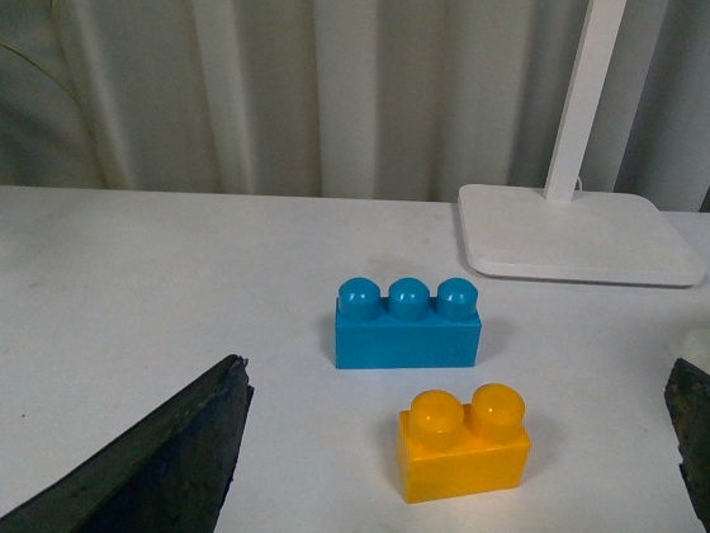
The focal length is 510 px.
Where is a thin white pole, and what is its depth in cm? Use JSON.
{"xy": [586, 76], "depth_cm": 47.3}
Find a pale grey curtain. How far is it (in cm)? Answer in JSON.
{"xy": [318, 76], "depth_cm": 57.0}
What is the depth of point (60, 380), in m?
0.33
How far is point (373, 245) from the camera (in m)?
0.49
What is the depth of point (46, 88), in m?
0.59
